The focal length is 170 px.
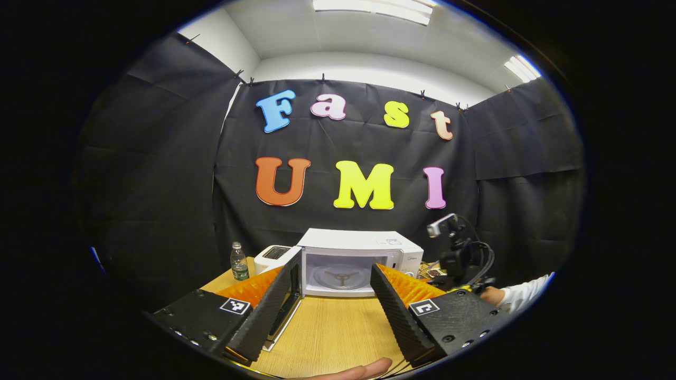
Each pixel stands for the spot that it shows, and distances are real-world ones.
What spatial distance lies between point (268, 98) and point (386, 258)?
1206 millimetres

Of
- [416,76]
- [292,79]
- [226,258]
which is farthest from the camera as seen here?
[416,76]

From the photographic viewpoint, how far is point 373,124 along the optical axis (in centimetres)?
96.5

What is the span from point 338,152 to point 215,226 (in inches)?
34.14

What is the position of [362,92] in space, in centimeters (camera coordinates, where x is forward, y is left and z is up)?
(97.9, -19.0, 80.0)

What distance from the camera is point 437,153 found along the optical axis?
995 mm

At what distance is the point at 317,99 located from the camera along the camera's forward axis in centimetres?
93.8

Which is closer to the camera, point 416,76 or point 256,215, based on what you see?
point 256,215

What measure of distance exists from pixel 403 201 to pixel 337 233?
1.625ft

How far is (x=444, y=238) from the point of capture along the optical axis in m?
0.940

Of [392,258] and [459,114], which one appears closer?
[392,258]

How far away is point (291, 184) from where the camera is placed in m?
0.888

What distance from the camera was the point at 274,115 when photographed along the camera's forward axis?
2.962 feet

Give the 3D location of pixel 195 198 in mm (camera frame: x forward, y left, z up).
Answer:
(656, 733, -31)

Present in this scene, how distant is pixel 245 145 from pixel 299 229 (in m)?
0.639

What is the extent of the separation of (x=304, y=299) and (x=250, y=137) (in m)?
0.981

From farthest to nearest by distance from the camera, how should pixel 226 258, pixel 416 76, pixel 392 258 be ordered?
pixel 416 76
pixel 226 258
pixel 392 258

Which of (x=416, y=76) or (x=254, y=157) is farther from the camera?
(x=416, y=76)

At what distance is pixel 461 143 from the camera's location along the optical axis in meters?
1.012

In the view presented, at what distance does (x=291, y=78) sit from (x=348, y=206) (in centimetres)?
112.8

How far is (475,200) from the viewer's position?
968 millimetres

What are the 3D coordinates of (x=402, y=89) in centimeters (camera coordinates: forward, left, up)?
(102.3, -52.7, 92.5)

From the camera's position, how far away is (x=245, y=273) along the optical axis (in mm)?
459
